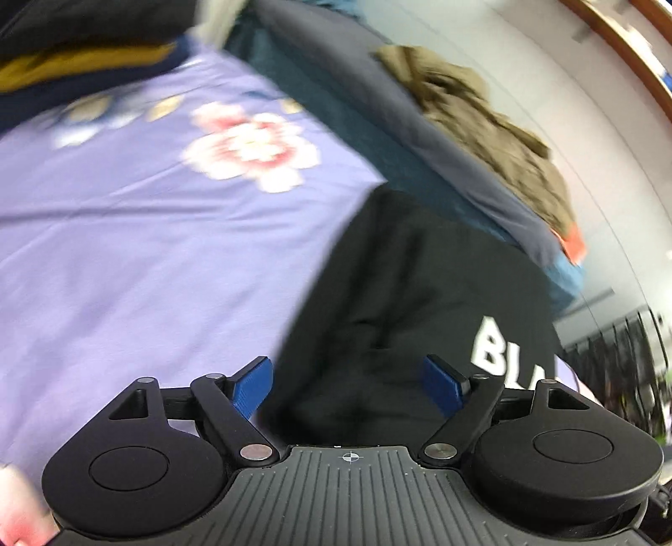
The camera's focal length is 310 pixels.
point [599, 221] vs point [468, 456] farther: Point [599, 221]
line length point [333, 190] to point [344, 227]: 7 centimetres
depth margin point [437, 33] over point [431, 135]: 39 centimetres
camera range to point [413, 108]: 76 centimetres
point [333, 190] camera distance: 37 centimetres
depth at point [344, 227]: 33 centimetres
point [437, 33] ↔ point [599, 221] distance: 117 centimetres
